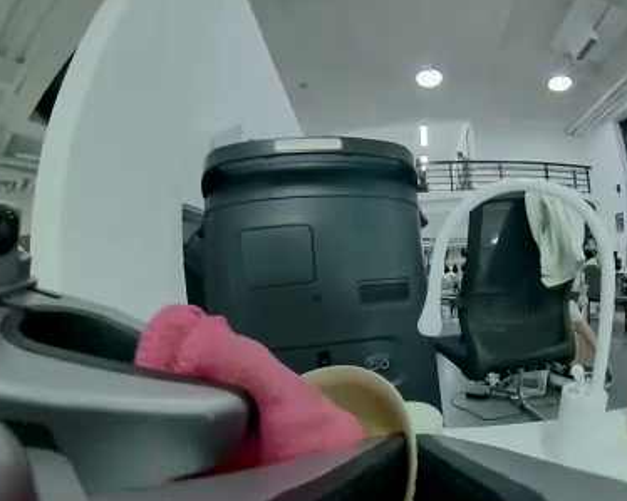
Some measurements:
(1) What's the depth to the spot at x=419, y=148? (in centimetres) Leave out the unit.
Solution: 583.1
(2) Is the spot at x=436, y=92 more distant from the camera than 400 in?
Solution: No
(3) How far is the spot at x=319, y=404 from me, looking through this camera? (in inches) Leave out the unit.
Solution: 3.5
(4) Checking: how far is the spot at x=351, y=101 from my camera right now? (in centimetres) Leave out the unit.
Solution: 561.5
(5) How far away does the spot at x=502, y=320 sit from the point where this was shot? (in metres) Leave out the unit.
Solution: 0.655
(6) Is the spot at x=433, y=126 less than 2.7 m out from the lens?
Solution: No
